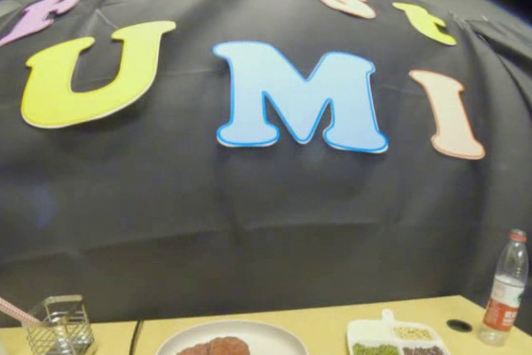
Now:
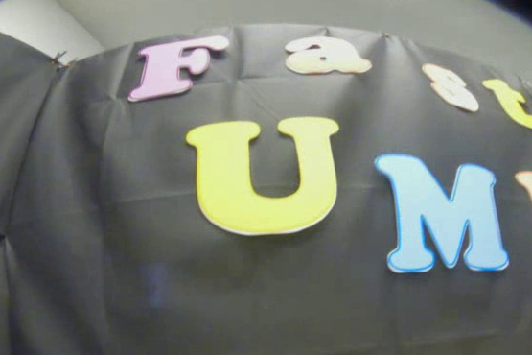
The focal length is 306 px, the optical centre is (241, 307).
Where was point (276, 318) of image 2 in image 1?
[85, 207]
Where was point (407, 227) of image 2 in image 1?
[244, 102]
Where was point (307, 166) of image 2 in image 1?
[129, 60]
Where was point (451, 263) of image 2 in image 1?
[303, 139]
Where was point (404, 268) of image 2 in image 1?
[239, 142]
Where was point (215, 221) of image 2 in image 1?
[30, 121]
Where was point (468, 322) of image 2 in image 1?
[329, 209]
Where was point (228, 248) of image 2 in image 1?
[45, 145]
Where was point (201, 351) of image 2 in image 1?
[21, 252]
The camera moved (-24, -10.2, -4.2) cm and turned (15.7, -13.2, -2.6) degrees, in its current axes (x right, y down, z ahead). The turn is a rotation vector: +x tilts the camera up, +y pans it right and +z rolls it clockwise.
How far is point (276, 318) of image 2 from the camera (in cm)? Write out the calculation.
Match in image 1: (85, 207)
Lens distortion: too large to triangulate
Depth by eye ≈ 65.3 cm
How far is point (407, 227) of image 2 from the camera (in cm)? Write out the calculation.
Match in image 1: (244, 102)
Lens distortion: too large to triangulate
Depth by eye ≈ 61.7 cm
